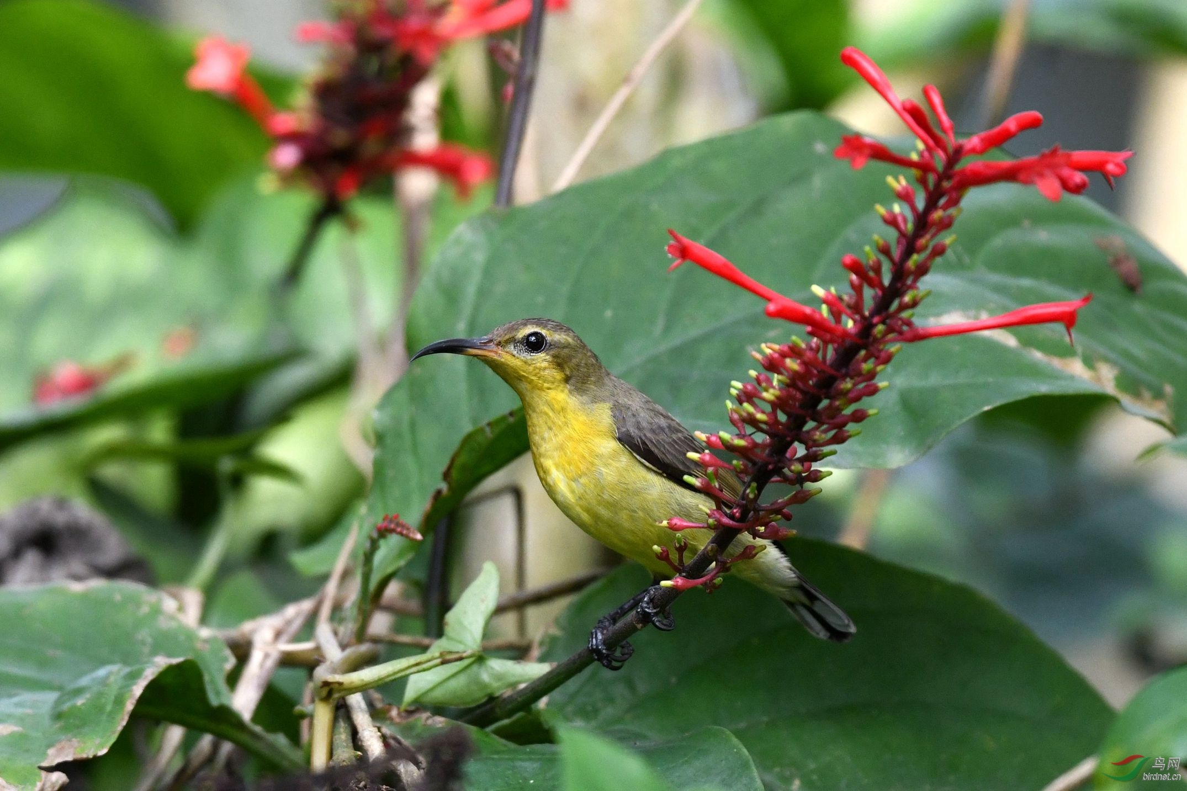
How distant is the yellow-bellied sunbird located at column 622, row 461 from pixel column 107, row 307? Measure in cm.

26.8 cm

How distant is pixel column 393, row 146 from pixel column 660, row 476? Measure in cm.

19.3 cm

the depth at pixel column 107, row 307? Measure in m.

0.605 m

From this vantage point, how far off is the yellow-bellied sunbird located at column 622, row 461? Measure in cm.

40.4 cm

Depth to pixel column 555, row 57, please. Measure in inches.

20.9 in

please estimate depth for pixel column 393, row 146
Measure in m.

0.552 m

